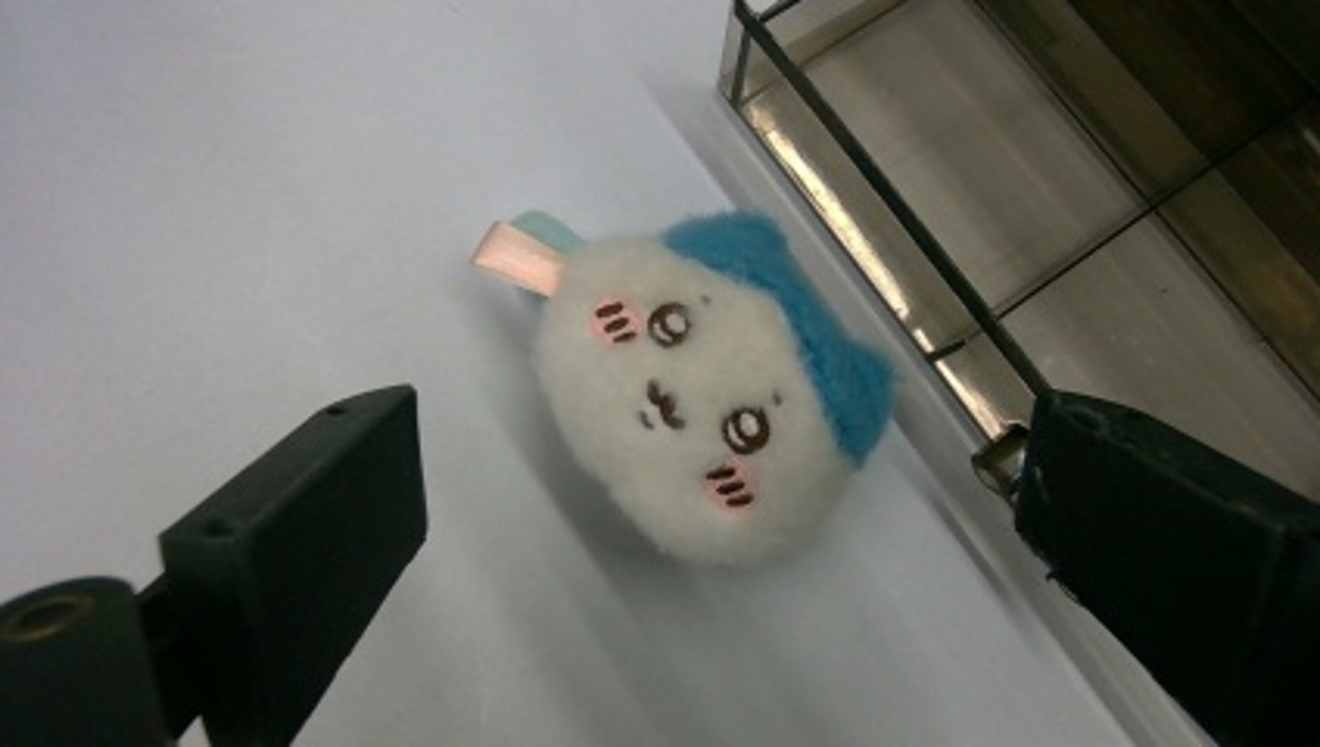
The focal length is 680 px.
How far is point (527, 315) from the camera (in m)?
0.147
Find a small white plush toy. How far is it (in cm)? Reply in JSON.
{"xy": [708, 399], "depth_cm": 10.8}
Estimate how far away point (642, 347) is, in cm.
11.1
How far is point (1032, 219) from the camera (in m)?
0.154
